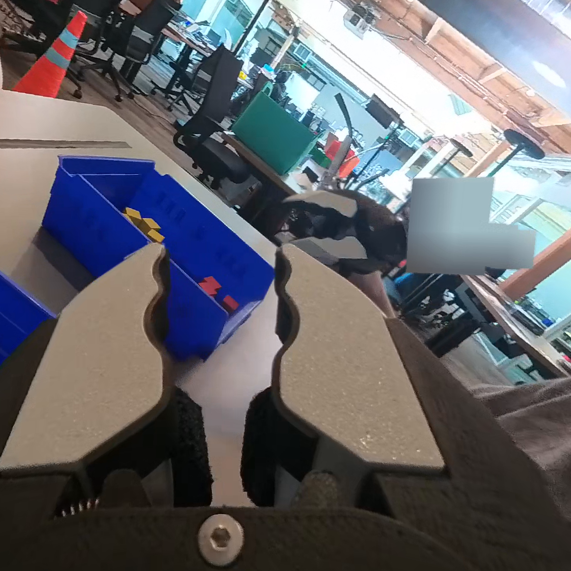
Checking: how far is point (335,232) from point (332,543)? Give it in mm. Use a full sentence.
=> Between point (335,232) and point (332,543), the distance is 432 mm.
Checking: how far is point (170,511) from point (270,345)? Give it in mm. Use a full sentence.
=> Between point (170,511) and point (270,345), the distance is 593 mm.
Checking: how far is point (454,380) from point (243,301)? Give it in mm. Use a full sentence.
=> Between point (454,380) and point (243,301), the distance is 550 mm.
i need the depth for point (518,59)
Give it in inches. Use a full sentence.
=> Point (518,59) is at a depth of 155.4 in.
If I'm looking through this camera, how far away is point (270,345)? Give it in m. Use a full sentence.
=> The range from the camera to point (270,345) is 0.640 m.
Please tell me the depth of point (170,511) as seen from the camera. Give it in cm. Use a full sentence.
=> Looking through the camera, point (170,511) is about 5.1 cm away.
